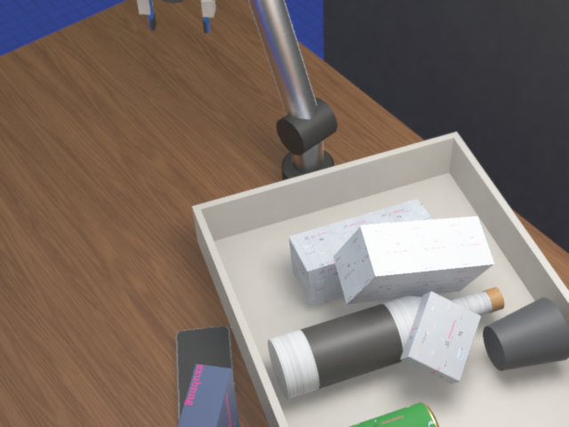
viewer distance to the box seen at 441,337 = 3.8 feet.
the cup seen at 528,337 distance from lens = 3.8 feet.
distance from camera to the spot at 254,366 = 3.8 feet.
